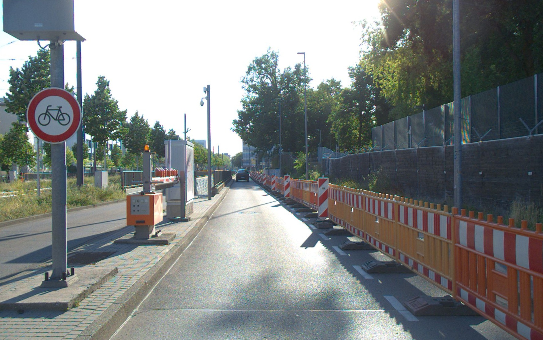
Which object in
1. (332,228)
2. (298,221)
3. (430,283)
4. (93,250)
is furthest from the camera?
(298,221)

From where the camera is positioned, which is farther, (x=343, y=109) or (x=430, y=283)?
(x=343, y=109)

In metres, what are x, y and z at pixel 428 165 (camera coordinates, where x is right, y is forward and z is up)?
(5.79, 18.18, 0.15)

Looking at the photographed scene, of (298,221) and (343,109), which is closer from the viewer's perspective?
(298,221)

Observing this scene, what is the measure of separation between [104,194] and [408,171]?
14.4 m

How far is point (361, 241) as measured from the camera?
10790 mm

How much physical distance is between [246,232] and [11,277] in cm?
605

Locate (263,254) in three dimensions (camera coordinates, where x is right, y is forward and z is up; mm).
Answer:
(-138, 9084, -1486)

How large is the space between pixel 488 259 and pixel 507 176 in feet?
29.2

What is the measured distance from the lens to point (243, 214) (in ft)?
56.4

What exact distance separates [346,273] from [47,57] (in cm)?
1762

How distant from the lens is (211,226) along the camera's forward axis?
45.0 feet

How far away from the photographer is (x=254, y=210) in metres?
19.3

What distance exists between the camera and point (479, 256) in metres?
5.08

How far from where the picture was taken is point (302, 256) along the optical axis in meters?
9.01

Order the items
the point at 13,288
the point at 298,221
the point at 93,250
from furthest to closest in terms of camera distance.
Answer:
the point at 298,221, the point at 93,250, the point at 13,288

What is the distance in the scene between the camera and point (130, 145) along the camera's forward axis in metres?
39.5

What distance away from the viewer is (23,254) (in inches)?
350

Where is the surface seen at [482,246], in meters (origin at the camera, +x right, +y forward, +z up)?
(2.12, 4.96, -0.73)

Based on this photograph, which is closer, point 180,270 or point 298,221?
point 180,270

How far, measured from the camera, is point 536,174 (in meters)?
11.4

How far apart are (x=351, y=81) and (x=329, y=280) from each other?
6515 centimetres

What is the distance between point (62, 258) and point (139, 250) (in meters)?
1.30
